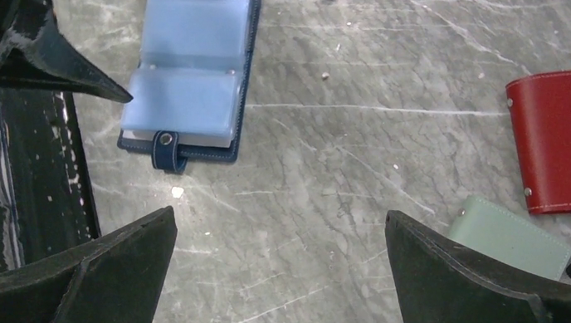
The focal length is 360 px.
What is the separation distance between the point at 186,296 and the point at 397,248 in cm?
21.0

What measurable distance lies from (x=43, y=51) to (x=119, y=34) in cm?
19.6

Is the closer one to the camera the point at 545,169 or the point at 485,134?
the point at 545,169

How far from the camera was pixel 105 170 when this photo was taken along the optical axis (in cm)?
31.5

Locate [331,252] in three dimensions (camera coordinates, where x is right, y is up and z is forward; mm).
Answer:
(36, -72, 281)

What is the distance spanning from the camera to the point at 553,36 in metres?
0.30

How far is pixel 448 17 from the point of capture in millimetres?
316

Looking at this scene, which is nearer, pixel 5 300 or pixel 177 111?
pixel 5 300

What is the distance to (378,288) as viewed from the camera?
10.68 inches

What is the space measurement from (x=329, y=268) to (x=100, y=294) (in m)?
0.21

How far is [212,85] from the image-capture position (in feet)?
1.00

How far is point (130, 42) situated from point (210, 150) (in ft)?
0.44

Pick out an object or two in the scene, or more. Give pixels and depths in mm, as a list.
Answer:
- holder (187,76): 310 mm
- pale green wallet (511,238): 253 mm

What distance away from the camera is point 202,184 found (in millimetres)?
303

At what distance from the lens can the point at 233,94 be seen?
29.9cm

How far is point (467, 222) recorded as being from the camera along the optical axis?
0.26 meters

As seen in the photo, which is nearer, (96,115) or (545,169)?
(545,169)

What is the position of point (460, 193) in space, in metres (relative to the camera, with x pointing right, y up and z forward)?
(0.138, -0.026, 0.281)
